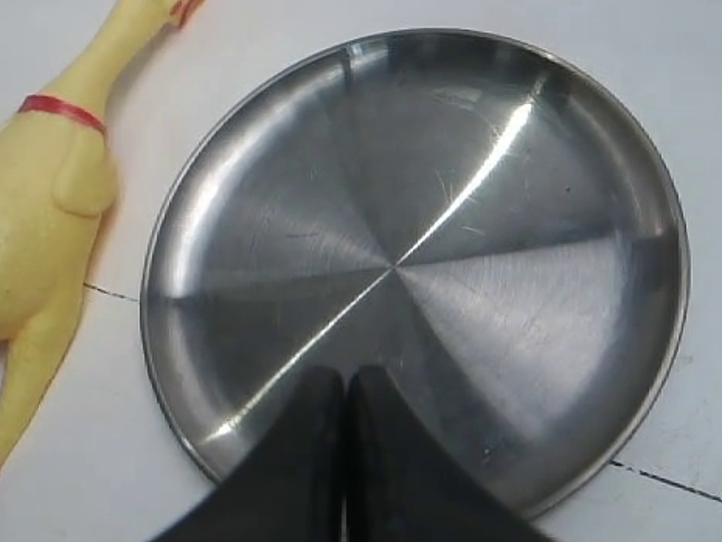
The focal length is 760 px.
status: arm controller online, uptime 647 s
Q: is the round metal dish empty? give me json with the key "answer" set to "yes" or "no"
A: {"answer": "yes"}
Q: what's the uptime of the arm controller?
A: 647 s
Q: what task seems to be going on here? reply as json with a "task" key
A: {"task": "possibly picking up the rubber chicken and putting it on the metal plate"}
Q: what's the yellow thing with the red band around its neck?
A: a rubber chicken toy
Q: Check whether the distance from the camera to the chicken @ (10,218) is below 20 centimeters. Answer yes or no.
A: No
